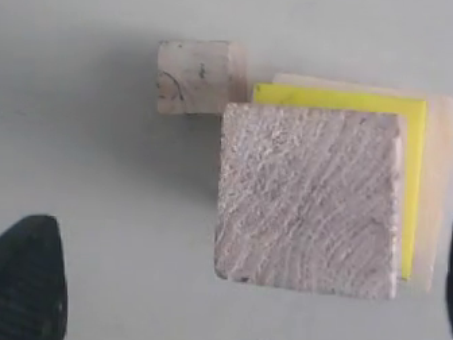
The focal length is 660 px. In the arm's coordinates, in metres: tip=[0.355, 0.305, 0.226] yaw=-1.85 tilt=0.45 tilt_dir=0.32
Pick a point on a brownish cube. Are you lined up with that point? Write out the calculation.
Brownish cube: pixel (313, 199)
Where the gripper would land: (308, 202)
Gap right in the image ≈ 0.002 m
Gap up in the image ≈ 0.002 m
Image right, in the arm's axes = (cos(yaw), sin(yaw)) = (cos(-1.85), sin(-1.85)) = (-0.276, -0.961)
Image up, in the arm's axes = (-sin(yaw), cos(yaw)) = (0.961, -0.276)
Move = gap right × image right + gap up × image up = 0.002 × (-0.276, -0.961) + 0.002 × (0.961, -0.276) = (0.001, -0.002) m
New position = tip + move = (0.355, 0.305) + (0.001, -0.002) = (0.356, 0.303) m
Distance to move = √(0.001² + (-0.002)²) = 0.002 m
Lined up (within 0.02 m)? 0.002 < 0.02, so yes
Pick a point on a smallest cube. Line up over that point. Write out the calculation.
Smallest cube: pixel (200, 74)
Where the gripper would land: (308, 202)
Gap right in the image ≈ -0.083 m
Gap up in the image ≈ 0.036 m
Image right, in the arm's axes = (cos(yaw), sin(yaw)) = (cos(-1.85), sin(-1.85)) = (-0.276, -0.961)
Image up, in the arm's axes = (-sin(yaw), cos(yaw)) = (0.961, -0.276)
Move = gap right × image right + gap up × image up = -0.083 × (-0.276, -0.961) + 0.036 × (0.961, -0.276) = (0.058, 0.070) m
New position = tip + move = (0.355, 0.305) + (0.058, 0.070) = (0.413, 0.375) m
Distance to move = √(0.058² + 0.070²) = 0.091 m
Lined up before the move (within 0.02 m)? 0.091 ≥ 0.02, so no
